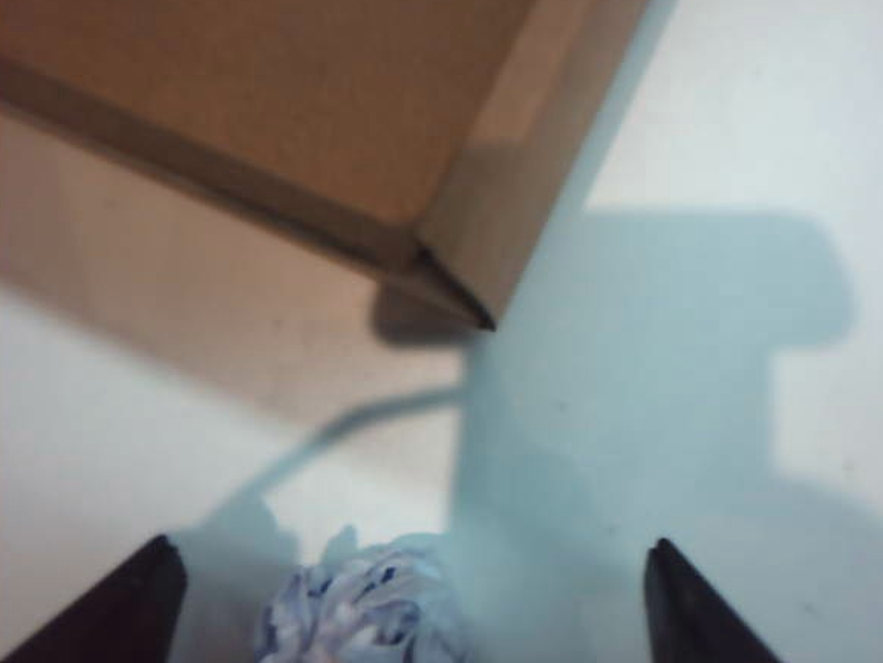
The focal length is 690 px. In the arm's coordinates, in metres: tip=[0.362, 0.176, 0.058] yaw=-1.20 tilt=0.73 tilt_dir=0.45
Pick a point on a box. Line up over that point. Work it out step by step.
Box: pixel (446, 256)
Going straight down, the gripper lands at: (444, 533)
Error right in the picture ≈ 0.008 m
Error up in the picture ≈ 0.034 m
Picture right, in the arm's axes = (cos(yaw), sin(yaw)) = (cos(-1.20), sin(-1.20)) = (0.362, -0.932)
Picture up, in the arm's axes = (-sin(yaw), cos(yaw)) = (0.932, 0.362)
Move = error right × picture right + error up × picture up = 0.008 × (0.362, -0.932) + 0.034 × (0.932, 0.362) = (0.035, 0.005) m
Goal = tip + move = (0.362, 0.176) + (0.035, 0.005) = (0.397, 0.181) m
Distance to move = √(0.035² + 0.005²) = 0.035 m
Lined up to begin with (within 0.02 m)? 0.035 ≥ 0.02, so no
